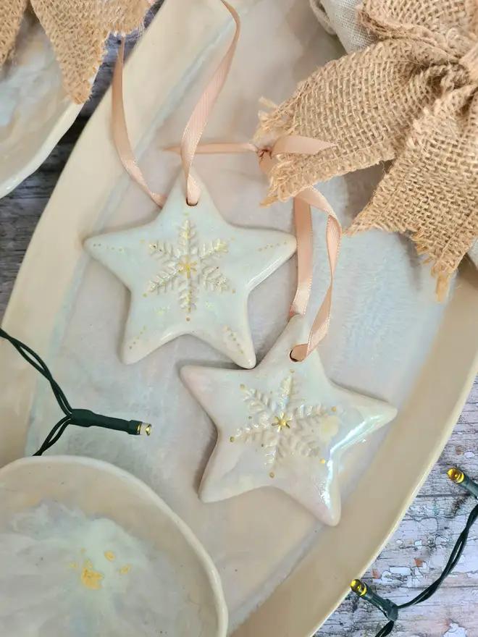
Need depth of the light bulb socket seen at [375, 600] from the camera. 304 mm
the depth at the white ceramic star seen at [282, 426]? 292 mm
Depth to the spot at [405, 23], please. 265 mm
How far away does the spot at [200, 518] sit from the point where this was shot? 300 mm
Is it more than 500 mm from the camera to the spot at [439, 65]? Answer yes or no. no
